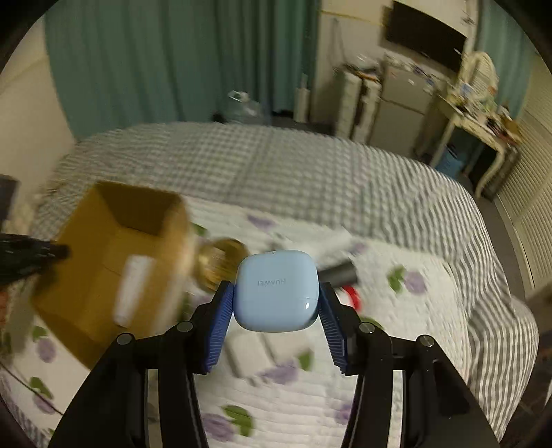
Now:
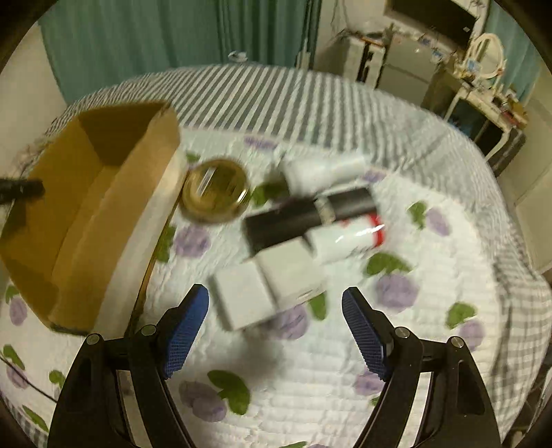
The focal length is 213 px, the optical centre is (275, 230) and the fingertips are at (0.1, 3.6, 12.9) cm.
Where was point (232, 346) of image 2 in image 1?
[240, 388]
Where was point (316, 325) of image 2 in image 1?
[304, 374]
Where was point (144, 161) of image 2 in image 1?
[163, 245]
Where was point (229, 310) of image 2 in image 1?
[238, 364]
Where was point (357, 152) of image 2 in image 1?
[346, 223]
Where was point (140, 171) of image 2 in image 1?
[161, 254]
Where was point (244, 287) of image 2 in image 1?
[250, 348]
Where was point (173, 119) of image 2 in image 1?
[183, 210]
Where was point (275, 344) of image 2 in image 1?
[273, 388]
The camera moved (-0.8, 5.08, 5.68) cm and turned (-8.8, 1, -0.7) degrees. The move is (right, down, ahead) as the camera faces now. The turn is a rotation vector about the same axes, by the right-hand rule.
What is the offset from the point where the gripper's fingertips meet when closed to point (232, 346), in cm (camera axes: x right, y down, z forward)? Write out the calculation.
In image 1: (240, 388)
Lens distortion: too large to triangulate
Estimated depth ~ 16.2 cm
Right of the camera ~ -3.7 cm
Down from the camera ~ 10.0 cm
From the fingertips = (right, down, depth) - fingertips = (-3.7, 10.0, 16.2) - (0.1, 3.6, 12.9) = (-3.8, 6.4, 3.3) cm
Is that point where the fingertips would close? no
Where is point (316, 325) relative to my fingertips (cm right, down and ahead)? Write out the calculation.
In image 1: (304, 374)
Lens distortion: too large to triangulate
Estimated depth ~ 17.1 cm
Right of the camera ~ 3.6 cm
Down from the camera ~ 8.3 cm
From the fingertips = (right, down, depth) - fingertips = (3.6, 8.3, 17.1) - (0.1, 3.6, 12.9) = (3.5, 4.7, 4.2) cm
Is that point where the fingertips would close? no
